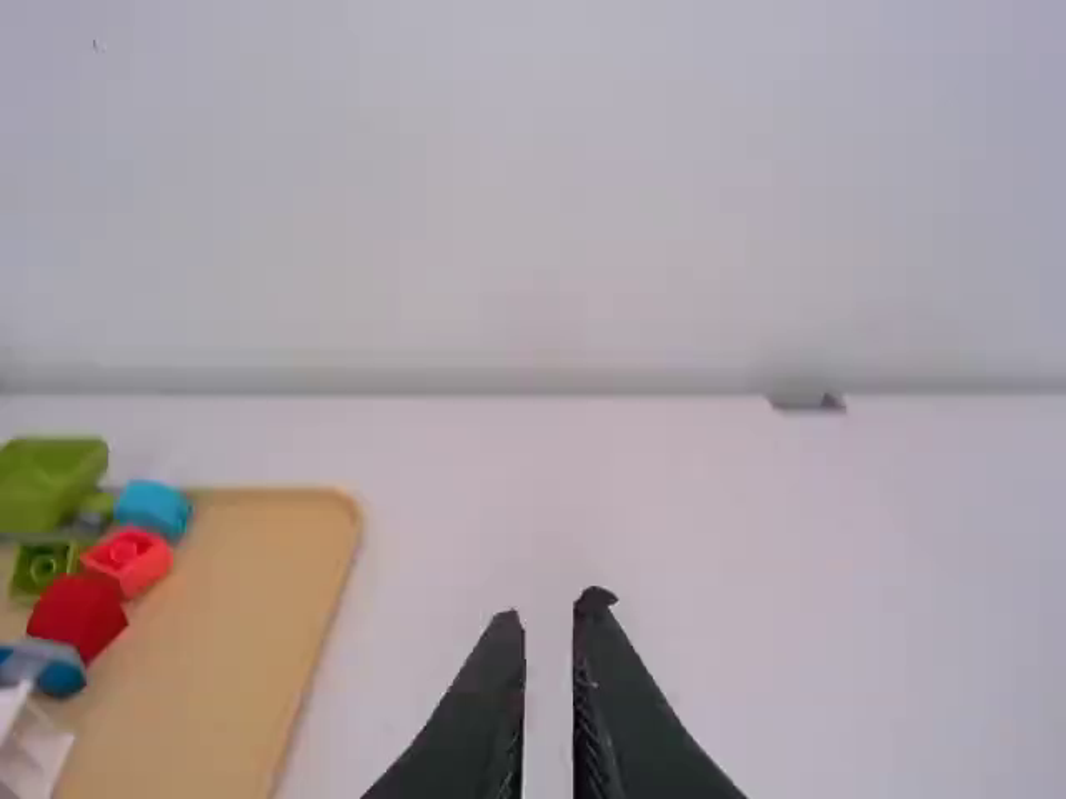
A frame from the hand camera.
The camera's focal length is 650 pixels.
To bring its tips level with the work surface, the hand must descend 20.9 centimetres.
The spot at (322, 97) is 24.2 centimetres above the work surface.
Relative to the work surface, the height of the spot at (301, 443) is 0.0 centimetres.
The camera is 28.7 centimetres above the work surface.
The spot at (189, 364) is 1.7 centimetres above the work surface.
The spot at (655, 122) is 22.7 centimetres above the work surface.
